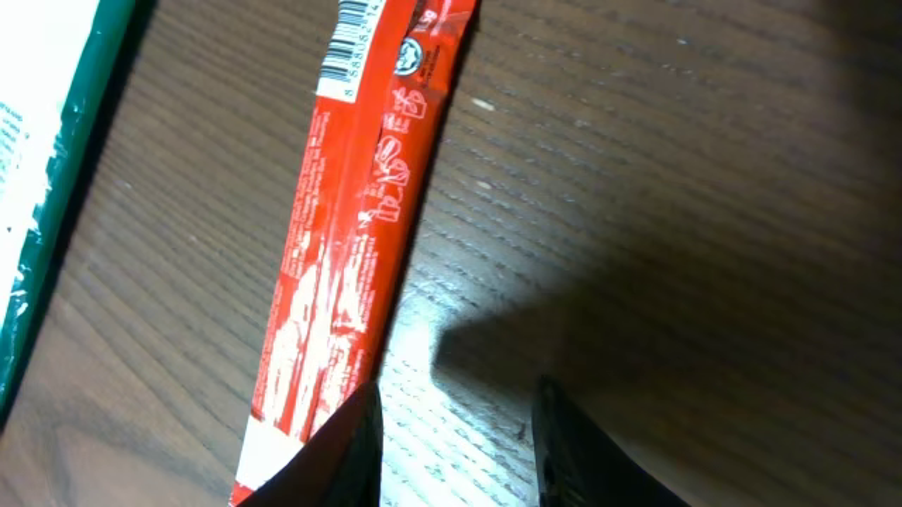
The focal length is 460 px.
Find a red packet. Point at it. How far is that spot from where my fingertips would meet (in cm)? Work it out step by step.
Where the fingertips would meet: pixel (445, 418), depth ≈ 9.5 cm
Red packet: pixel (386, 72), depth ≈ 9.9 cm
Forward = object depth − fingertip depth = 9.9 − 9.5 = 0.4 cm
Right of the fingertips ≈ -1.3 cm
Down from the fingertips ≈ -7.4 cm
Distance = √(forward² + right² + down²) = √(0.4² + (-1.3)² + (-7.4)²) = 7.5 cm
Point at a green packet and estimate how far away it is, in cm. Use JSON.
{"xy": [61, 34], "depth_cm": 12.9}
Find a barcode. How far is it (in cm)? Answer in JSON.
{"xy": [343, 51], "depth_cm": 10.3}
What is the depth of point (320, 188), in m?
0.106
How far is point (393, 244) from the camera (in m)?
0.106
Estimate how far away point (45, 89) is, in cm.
13.3
